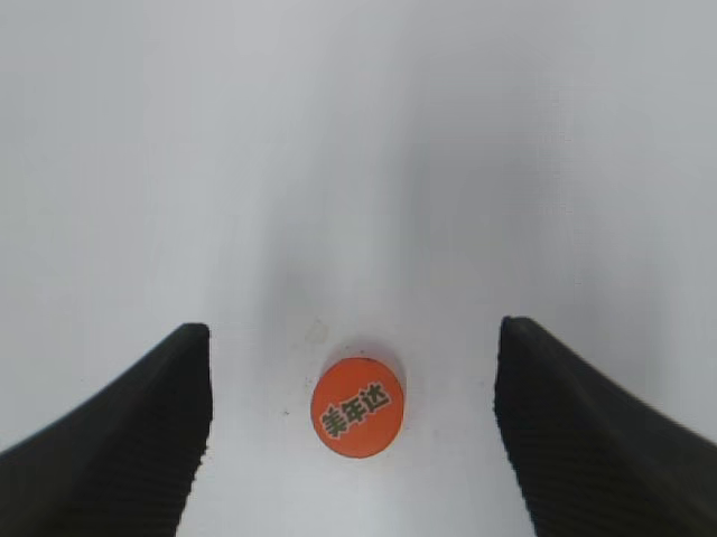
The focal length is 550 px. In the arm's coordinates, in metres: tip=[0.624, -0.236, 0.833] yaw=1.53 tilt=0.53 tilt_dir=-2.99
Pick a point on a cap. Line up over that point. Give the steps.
Cap: at (356, 406)
Going straight down, the gripper lands at: (371, 342)
Offset right in the image ≈ -0.003 m
Offset up in the image ≈ -0.017 m
Image right, in the arm's axes = (cos(yaw), sin(yaw)) = (cos(1.53), sin(1.53)) = (0.041, 0.999)
Image up, in the arm's axes = (-sin(yaw), cos(yaw)) = (-0.999, 0.041)
Move = offset right · image right + offset up · image up = -0.003 · (0.041, 0.999) + (-0.017) · (-0.999, 0.041) = (0.017, -0.004) m
Target = tip + move = (0.624, -0.236) + (0.017, -0.004) = (0.641, -0.240) m
Distance to move = √(0.017² + (-0.004)²) = 0.017 m
Lined up to begin with (within 0.02 m)? 0.017 < 0.02, so yes
